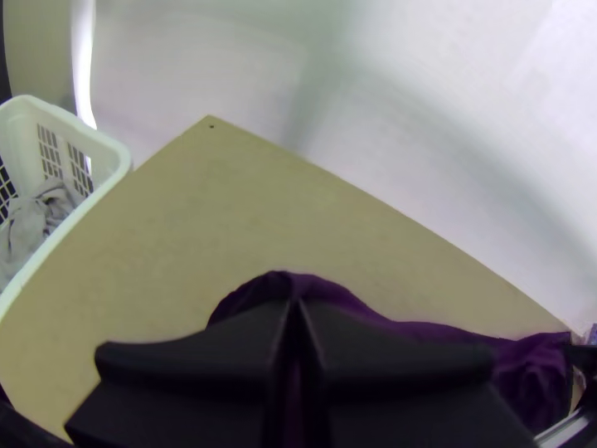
Query: distance from camera to the surface at <69, 372>? (in cm)
Result: 15.2
Query: Check: the laundry basket @ <115, 158> nearer than 70 centimeters to camera?
Result: yes
Query: Check which of the surface at <120, 36> and the surface at <245, 405> is farther from the camera.
Result: surface at <120, 36>
